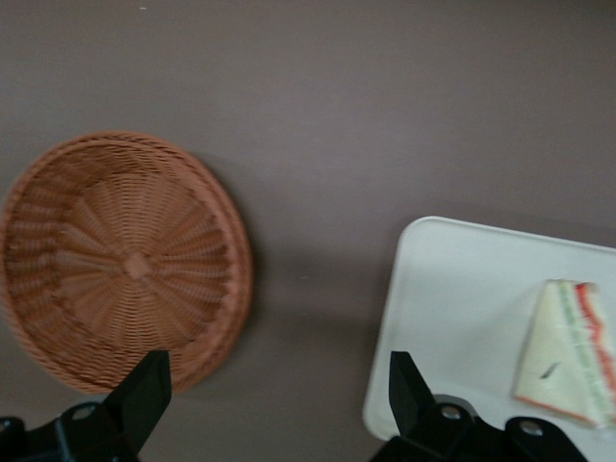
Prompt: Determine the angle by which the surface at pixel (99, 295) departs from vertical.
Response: 88 deg.

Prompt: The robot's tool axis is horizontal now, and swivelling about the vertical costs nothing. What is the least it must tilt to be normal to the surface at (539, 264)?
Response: 89 deg.

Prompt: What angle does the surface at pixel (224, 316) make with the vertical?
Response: 33 deg.

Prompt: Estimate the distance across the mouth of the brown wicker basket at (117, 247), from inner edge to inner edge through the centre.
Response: 27.0cm.

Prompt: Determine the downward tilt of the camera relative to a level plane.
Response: 82 deg.

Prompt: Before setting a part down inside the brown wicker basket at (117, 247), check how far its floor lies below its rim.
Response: 4.3cm.

